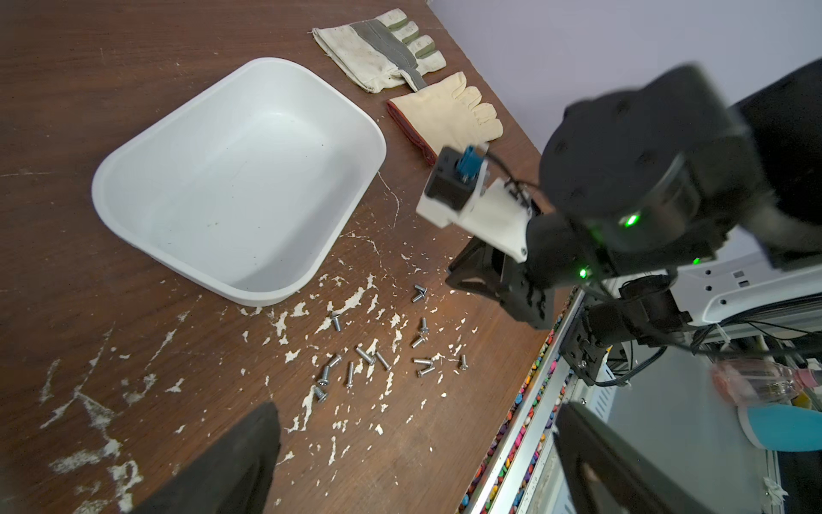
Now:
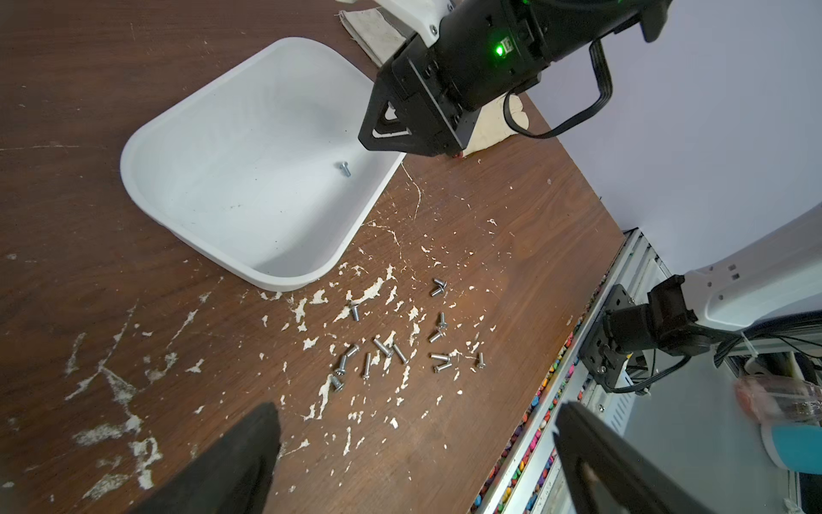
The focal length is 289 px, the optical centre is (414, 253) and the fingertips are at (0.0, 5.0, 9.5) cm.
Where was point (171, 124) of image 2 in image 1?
[144, 147]
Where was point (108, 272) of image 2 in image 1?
[82, 297]
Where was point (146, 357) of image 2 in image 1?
[124, 380]
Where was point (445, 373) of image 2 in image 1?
[428, 377]
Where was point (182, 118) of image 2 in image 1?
[155, 140]
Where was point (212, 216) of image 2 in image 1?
[188, 236]
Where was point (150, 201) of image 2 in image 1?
[124, 224]
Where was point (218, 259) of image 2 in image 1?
[196, 278]
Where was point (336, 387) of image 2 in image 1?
[319, 398]
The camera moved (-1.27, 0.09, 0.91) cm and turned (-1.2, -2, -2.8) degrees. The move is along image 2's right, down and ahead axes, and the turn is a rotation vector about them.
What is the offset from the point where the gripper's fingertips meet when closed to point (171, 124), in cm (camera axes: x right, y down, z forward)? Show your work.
In image 1: (144, 147)
Lens distortion: small
Corrected for the turn = (144, 147) rotated by (1.2, 2, 2.8) degrees = (166, 131)
Shift in y = 131 − 124 = 7 px, too small to triangulate
Depth ≈ 21.9 cm
Right of the camera ≈ -18.5 cm
Down from the camera ≈ -9.2 cm
From the fingertips = (right, down, depth) − fingertips = (-18.5, -9.2, 21.9) − (0.0, 5.0, 9.5) = (-18.5, -14.2, 12.4) cm
Between the fingers? no
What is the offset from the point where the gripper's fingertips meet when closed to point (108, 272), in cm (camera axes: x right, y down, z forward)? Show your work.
In image 1: (82, 297)
Lens distortion: small
Corrected for the turn = (82, 297) rotated by (1.2, 2, 2.8) degrees = (104, 274)
Shift in x = 104 − 108 = -4 px, too small to triangulate
Depth ≈ 21.7 cm
Right of the camera = (x − centre x) × depth ÷ focal length = (108 − 414) × 21.7 ÷ 289 = -23.0 cm
Down from the camera = (y − centre y) × depth ÷ focal length = (272 − 253) × 21.7 ÷ 289 = 1.4 cm
From the fingertips = (right, down, depth) − fingertips = (-23.0, 1.4, 21.7) − (0.0, 5.0, 9.5) = (-23.0, -3.6, 12.2) cm
Between the fingers? no
